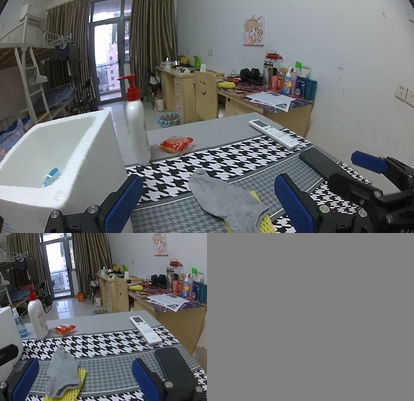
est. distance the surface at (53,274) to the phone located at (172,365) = 13.4 feet.
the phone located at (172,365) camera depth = 0.8 feet.
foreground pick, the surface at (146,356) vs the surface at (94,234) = The surface at (146,356).
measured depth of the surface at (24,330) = 1.4 feet.
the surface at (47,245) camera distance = 10.5 feet.
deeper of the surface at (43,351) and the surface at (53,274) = The surface at (53,274).
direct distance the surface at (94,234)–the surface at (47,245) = 5.1 feet.
